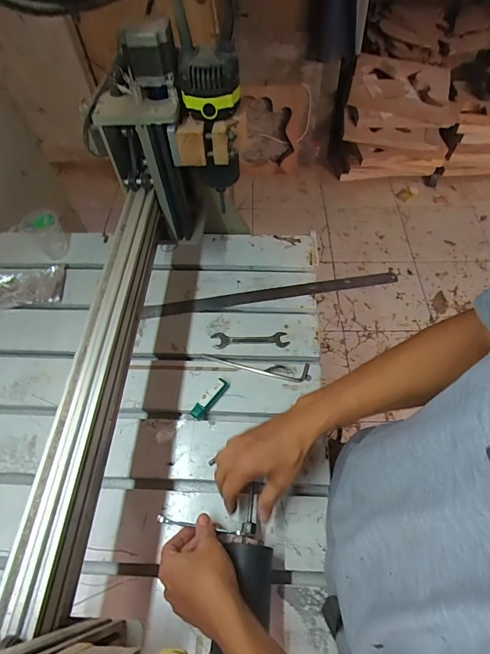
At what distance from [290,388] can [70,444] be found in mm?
347

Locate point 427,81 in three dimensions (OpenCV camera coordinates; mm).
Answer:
(839, -1127, 1658)

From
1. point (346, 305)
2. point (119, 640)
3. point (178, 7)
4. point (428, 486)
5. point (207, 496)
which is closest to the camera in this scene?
point (428, 486)

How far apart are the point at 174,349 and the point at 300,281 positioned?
283mm

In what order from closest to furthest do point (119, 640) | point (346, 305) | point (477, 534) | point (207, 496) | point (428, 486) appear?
point (477, 534)
point (428, 486)
point (119, 640)
point (207, 496)
point (346, 305)

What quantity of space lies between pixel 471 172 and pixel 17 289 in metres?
2.20

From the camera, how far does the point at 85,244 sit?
2.577 ft

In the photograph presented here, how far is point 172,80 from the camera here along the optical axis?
1.451ft

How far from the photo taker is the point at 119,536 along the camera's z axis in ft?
1.62

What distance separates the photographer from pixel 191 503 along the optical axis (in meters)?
0.51

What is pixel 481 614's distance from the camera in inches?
7.38

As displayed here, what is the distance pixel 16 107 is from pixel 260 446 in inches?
53.50

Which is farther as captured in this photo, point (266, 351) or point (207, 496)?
point (266, 351)

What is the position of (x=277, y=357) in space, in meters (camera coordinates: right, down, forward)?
(0.056, 0.053, 0.630)

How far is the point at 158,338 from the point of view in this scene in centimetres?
65.8

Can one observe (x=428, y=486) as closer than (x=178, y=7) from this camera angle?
Yes

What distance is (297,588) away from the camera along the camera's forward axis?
0.46m

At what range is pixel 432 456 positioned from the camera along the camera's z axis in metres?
0.26

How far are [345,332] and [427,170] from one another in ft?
3.44

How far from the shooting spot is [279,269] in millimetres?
744

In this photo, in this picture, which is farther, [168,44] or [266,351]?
[266,351]

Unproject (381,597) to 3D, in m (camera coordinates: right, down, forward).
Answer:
(0.112, 0.221, 0.295)

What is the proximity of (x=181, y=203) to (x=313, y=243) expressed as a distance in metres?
0.32
